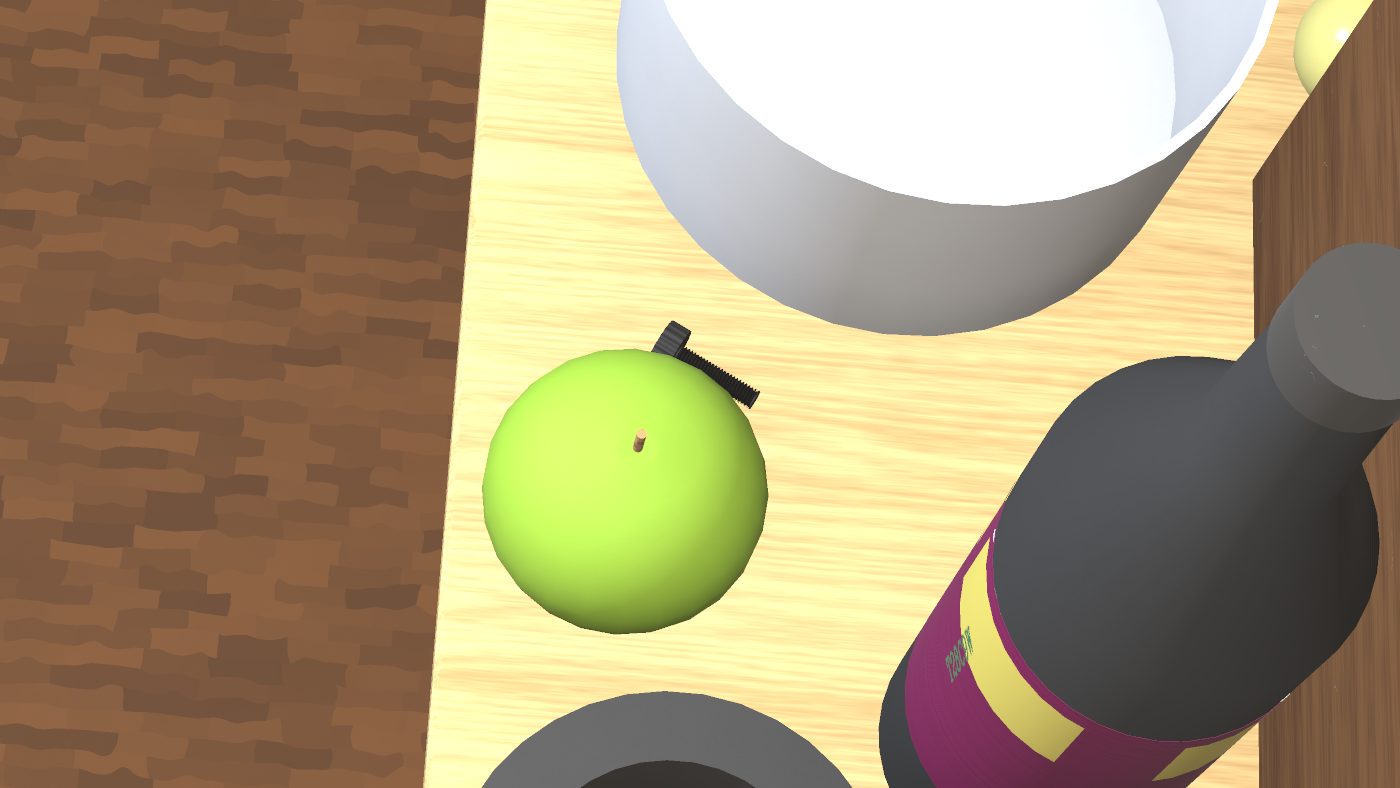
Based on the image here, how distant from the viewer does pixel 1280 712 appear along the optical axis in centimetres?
82.3

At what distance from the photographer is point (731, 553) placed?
0.791 meters

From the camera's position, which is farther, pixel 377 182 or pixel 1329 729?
pixel 377 182

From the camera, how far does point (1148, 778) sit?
0.713 metres

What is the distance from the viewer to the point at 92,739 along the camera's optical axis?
147.9 cm

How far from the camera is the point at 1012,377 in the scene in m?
0.871

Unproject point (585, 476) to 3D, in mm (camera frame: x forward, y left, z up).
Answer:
(776, 28, -20)

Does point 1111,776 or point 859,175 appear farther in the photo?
point 859,175

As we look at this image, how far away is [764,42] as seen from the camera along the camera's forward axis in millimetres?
894

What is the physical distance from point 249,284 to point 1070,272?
0.786m

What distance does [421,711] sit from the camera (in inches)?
59.14

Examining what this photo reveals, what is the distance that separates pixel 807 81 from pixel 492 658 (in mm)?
192

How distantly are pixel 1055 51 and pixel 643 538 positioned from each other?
0.719ft

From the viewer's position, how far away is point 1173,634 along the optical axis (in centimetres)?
63.5

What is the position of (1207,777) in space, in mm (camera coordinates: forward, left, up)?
(836, -135, -102)

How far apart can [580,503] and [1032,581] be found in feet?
0.505

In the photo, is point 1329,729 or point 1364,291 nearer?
point 1364,291
